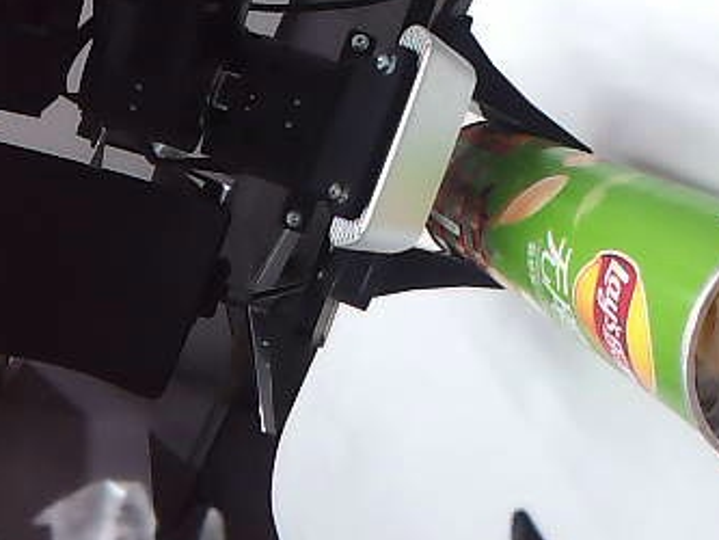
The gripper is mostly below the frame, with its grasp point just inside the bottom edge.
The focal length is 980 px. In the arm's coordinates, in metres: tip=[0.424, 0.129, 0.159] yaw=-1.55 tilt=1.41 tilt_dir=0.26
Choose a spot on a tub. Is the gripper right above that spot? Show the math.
Tub: at (614, 277)
Going straight down, the gripper lands: right of the image
Gap right in the image ≈ -0.092 m
Gap up in the image ≈ 0.133 m
Image right, in the arm's axes = (cos(yaw), sin(yaw)) = (cos(-1.55), sin(-1.55)) = (0.021, -1.000)
Image up, in the arm's axes = (-sin(yaw), cos(yaw)) = (1.000, 0.021)
Move = gap right × image right + gap up × image up = -0.092 × (0.021, -1.000) + 0.133 × (1.000, 0.021) = (0.131, 0.095) m
Goal = tip + move = (0.424, 0.129) + (0.131, 0.095) = (0.555, 0.224) m
Distance to move = √(0.131² + 0.095²) = 0.162 m
Lined up (within 0.02 m)? 0.162 ≥ 0.02, so no
